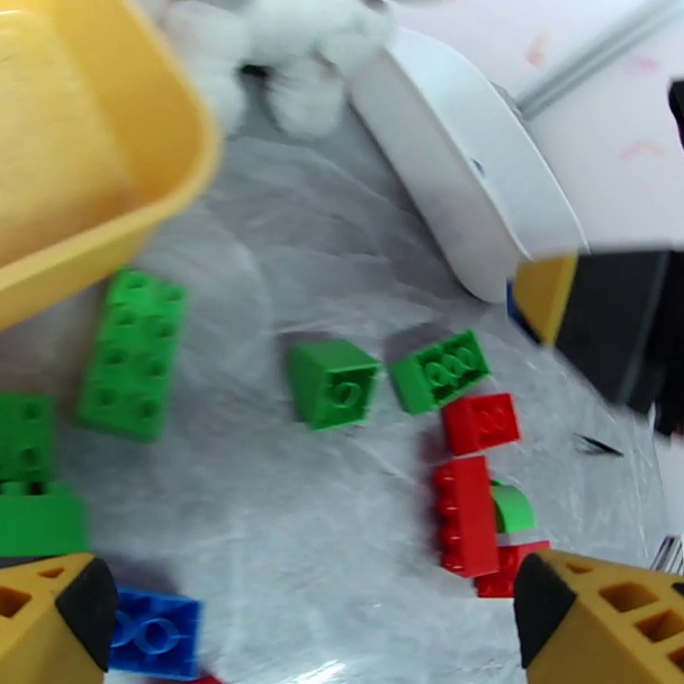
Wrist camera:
After a pan to centre the loose blue brick located at (156, 632) that goes twice as far as needed, on which side of centre does the loose blue brick located at (156, 632) end up, right or left? right
Taking x as the pixel column, increasing rightward, which object would argmin over x return: the loose blue brick located at (156, 632) or the small green cube located at (331, 385)? the loose blue brick
In image coordinates where y increases downward, which object has the bigger y value: the small green cube located at (331, 385) or the loose blue brick located at (156, 632)? the loose blue brick
Would the small green cube located at (331, 385) have a bigger row number than the loose blue brick located at (156, 632) in an image array where row 0 is the top? no
